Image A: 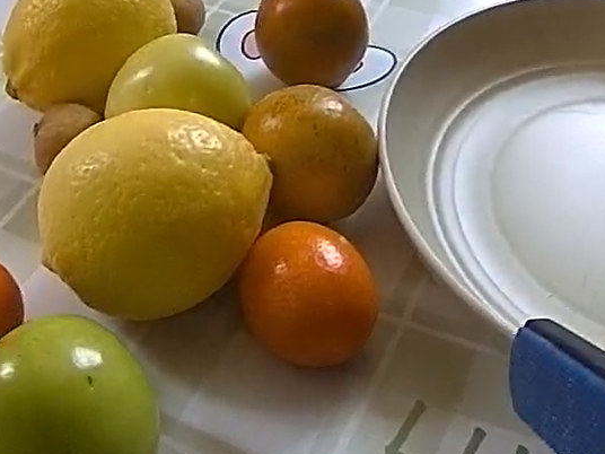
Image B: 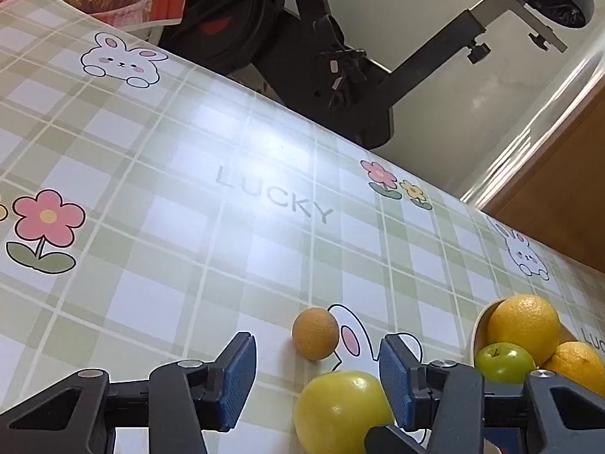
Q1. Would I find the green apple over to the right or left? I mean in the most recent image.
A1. right

